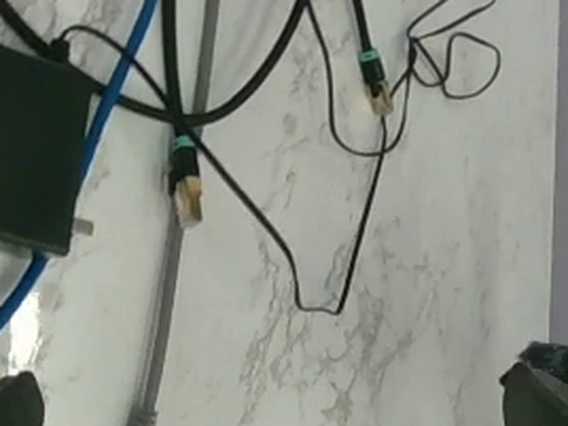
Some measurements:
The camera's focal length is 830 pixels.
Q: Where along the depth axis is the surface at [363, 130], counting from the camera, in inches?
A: 21.7 inches
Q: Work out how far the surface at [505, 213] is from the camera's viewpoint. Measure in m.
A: 0.730 metres
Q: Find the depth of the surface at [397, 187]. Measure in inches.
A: 23.0 inches
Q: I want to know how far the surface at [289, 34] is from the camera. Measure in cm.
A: 44.5 centimetres
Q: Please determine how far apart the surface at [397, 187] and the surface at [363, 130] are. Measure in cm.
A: 5.6 centimetres
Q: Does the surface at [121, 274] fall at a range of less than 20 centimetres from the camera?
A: no
